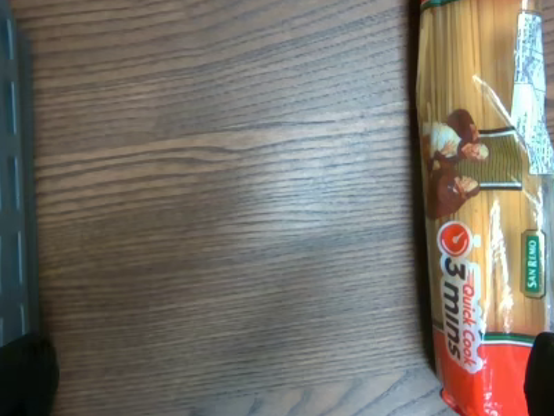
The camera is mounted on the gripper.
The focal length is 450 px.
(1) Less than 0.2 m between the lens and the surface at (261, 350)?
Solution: no
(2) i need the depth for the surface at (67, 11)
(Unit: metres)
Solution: ~0.259 m
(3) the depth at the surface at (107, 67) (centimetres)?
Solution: ~26.1 cm
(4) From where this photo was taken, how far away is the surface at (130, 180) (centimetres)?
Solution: ~26.4 cm
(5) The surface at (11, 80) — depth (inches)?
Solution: ~8.5 in
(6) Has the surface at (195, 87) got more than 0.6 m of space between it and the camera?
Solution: no
